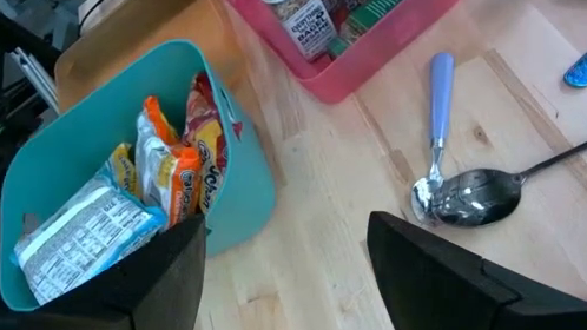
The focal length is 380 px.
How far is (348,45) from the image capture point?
355 millimetres

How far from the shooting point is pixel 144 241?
1.144 ft

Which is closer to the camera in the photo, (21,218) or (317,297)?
(317,297)

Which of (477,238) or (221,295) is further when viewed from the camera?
(221,295)

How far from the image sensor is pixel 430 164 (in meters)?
0.339

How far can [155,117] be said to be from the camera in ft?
1.205

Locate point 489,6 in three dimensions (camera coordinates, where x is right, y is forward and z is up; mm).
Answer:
(177, 365, 144)

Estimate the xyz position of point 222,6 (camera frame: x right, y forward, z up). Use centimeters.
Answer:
(-9.1, 48.2, 20.1)

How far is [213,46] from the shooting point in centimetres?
49.5

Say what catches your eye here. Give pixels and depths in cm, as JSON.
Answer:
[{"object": "bin", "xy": [236, 183], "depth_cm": 29.2}]

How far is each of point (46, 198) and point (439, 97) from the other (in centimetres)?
42.6

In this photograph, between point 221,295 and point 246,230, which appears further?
point 221,295

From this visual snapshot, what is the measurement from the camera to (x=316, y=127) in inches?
15.61

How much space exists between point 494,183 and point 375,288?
4.87 inches

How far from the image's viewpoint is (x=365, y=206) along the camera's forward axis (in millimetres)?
350

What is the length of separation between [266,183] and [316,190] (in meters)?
0.049

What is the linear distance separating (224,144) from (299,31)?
5.46 inches

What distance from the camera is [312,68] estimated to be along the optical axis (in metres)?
0.411
